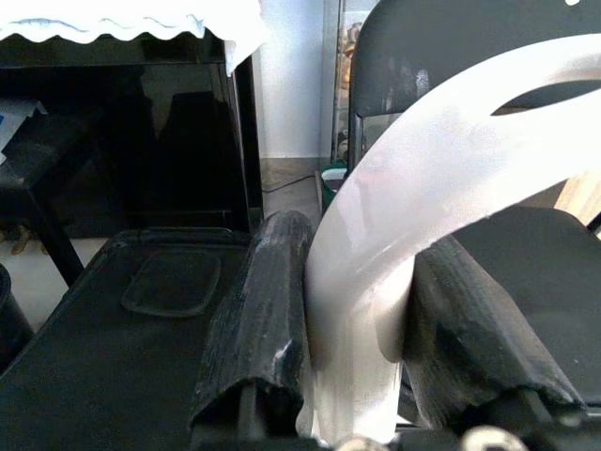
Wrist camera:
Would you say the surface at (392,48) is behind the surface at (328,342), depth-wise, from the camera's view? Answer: Yes.
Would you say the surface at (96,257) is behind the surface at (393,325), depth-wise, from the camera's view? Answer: Yes.
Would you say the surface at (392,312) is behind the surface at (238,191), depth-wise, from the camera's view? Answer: No.
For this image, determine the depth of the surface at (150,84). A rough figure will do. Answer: Approx. 82 cm.
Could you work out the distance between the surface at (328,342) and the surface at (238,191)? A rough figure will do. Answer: Approx. 88 cm.
